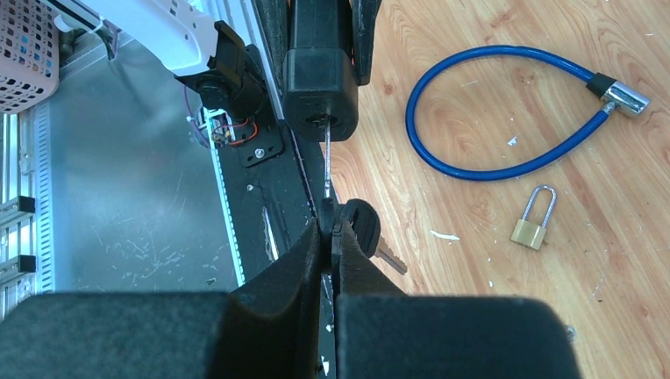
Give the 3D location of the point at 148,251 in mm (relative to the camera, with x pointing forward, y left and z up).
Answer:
(581, 283, -94)

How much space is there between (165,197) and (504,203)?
0.489m

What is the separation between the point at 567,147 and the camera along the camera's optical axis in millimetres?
404

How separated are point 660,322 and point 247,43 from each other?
2.103 ft

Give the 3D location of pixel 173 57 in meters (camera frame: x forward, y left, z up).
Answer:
(0.410, 0.176, 0.144)

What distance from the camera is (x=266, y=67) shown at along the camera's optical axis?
59.0 cm

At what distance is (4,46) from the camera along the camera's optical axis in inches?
25.68

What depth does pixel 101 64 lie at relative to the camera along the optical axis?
0.728 meters

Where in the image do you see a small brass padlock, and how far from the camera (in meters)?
(533,223), 0.408 meters

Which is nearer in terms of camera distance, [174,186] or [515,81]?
[515,81]

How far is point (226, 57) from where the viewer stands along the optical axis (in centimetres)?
45.1

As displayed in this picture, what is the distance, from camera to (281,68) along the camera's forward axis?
5.16 inches

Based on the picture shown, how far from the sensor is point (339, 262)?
9.9 centimetres

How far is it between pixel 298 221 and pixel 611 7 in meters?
0.468

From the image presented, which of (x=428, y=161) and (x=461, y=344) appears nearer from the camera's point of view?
(x=461, y=344)

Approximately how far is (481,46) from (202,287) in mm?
497

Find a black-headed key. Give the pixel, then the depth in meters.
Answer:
(332, 219), 0.142 meters

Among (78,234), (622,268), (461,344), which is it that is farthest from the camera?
(78,234)

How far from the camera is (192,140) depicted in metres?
0.604
